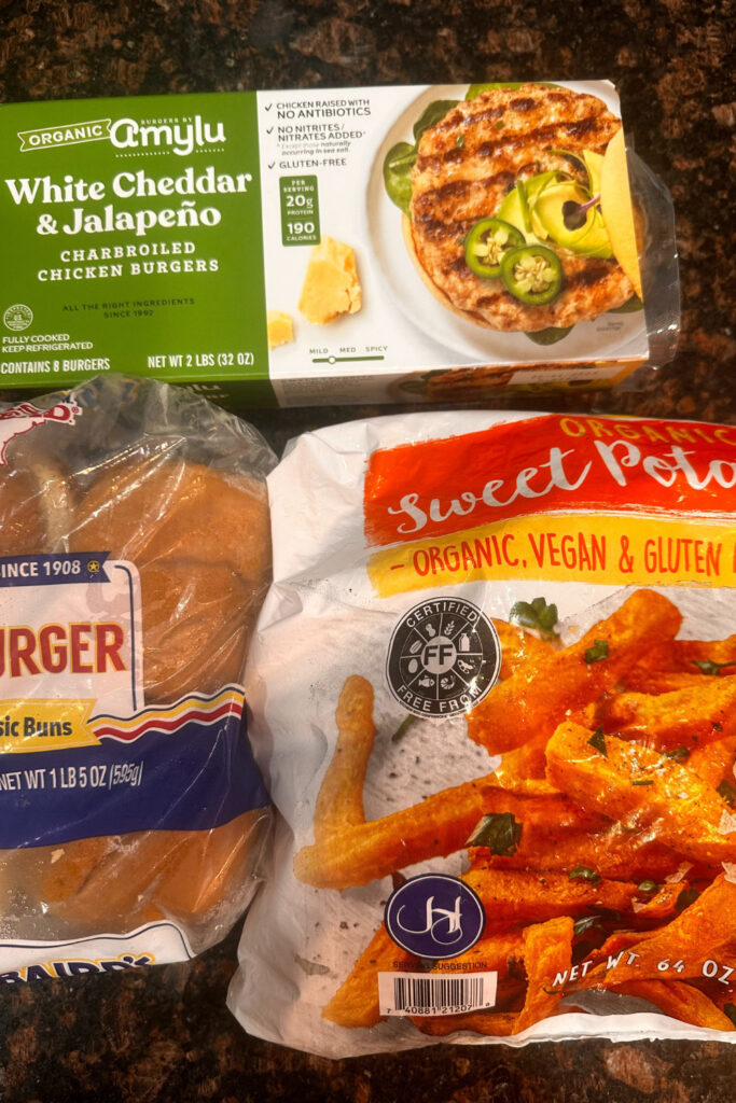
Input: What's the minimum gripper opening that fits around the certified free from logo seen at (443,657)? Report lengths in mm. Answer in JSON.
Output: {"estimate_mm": 45}
